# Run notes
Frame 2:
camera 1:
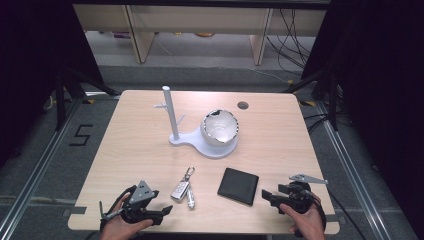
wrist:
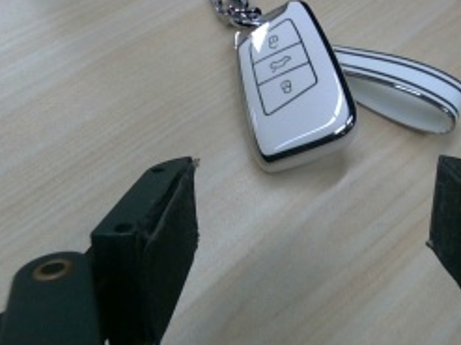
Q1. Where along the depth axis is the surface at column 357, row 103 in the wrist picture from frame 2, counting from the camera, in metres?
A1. 0.167 m.

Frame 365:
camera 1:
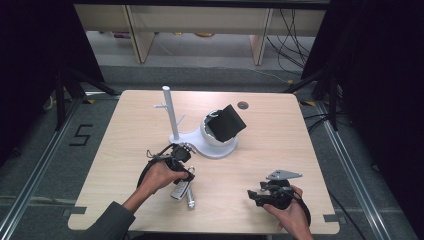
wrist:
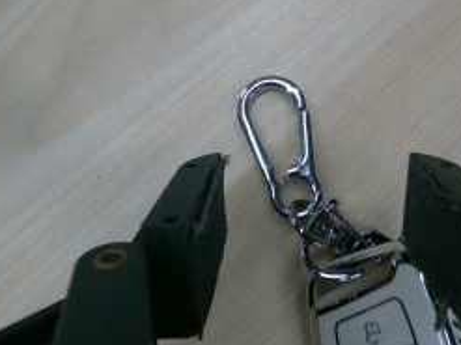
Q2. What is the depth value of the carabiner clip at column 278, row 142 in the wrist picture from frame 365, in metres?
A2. 0.130 m.

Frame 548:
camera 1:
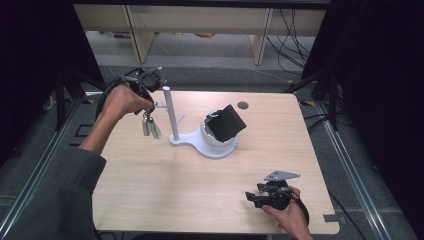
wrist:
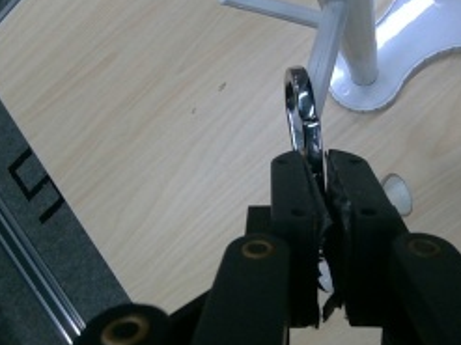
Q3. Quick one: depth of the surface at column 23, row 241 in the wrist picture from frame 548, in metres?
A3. 1.224 m.

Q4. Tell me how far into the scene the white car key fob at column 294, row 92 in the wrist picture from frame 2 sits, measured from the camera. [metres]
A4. 0.146 m.

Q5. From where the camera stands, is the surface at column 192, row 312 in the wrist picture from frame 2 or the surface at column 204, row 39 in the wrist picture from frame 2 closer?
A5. The surface at column 192, row 312 in the wrist picture from frame 2.

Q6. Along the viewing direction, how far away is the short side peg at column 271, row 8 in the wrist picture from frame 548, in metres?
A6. 0.168 m.

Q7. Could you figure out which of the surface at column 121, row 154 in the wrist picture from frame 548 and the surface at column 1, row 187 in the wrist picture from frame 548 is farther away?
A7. The surface at column 1, row 187 in the wrist picture from frame 548.

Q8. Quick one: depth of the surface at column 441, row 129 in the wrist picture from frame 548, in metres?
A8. 0.283 m.

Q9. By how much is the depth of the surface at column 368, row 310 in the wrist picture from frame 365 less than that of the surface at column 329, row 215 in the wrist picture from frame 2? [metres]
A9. 0.041 m.

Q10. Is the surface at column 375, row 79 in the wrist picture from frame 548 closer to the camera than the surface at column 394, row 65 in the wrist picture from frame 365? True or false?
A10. False.

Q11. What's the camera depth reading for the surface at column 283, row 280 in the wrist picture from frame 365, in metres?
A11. 0.129 m.

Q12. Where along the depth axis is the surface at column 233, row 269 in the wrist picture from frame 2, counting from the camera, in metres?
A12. 0.139 m.

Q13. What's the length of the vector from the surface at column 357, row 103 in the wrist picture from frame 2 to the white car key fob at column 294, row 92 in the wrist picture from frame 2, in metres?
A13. 0.038 m.

